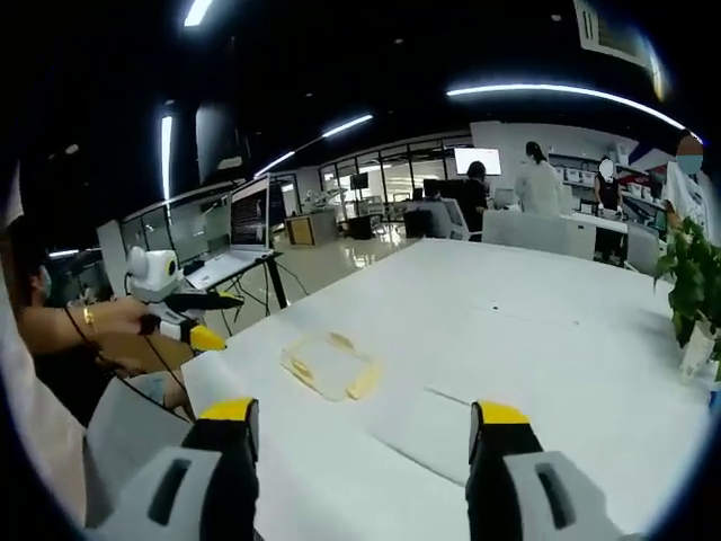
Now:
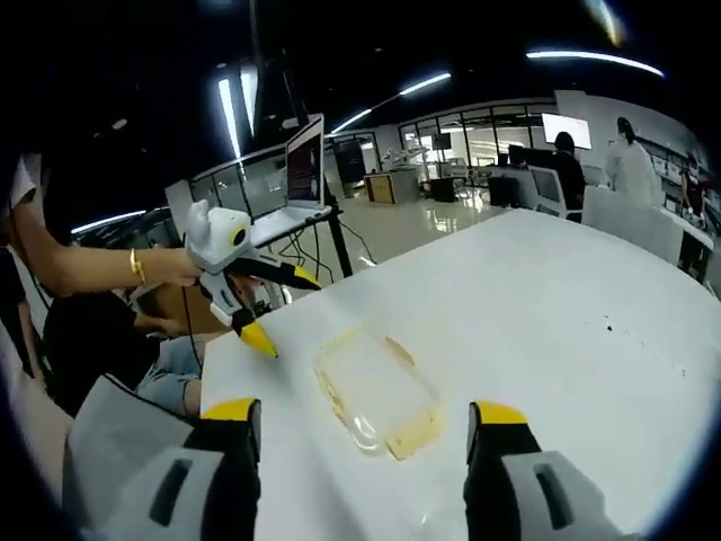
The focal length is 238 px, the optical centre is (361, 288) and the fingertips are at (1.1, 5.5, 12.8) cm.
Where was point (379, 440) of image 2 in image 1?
[339, 394]
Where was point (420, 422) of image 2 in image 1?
[365, 376]
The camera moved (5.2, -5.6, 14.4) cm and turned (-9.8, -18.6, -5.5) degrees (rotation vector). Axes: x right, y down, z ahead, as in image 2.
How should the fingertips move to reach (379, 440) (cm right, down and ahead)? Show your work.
In image 1: (339, 394)
Lens distortion: too large to triangulate
Depth ≈ 20.9 cm
Right of the camera ≈ 1.8 cm
Down from the camera ≈ 15.7 cm
From the fingertips = (right, down, depth) - fingertips = (1.8, 15.7, 20.9) - (1.1, 5.5, 12.8) = (0.7, 10.2, 8.1) cm
Between the fingers? no
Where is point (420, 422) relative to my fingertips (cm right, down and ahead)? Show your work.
In image 1: (365, 376)
Lens distortion: too large to triangulate
Depth ≈ 21.7 cm
Right of the camera ≈ 6.3 cm
Down from the camera ≈ 14.2 cm
From the fingertips = (right, down, depth) - fingertips = (6.3, 14.2, 21.7) - (1.1, 5.5, 12.8) = (5.2, 8.7, 8.9) cm
Between the fingers? no
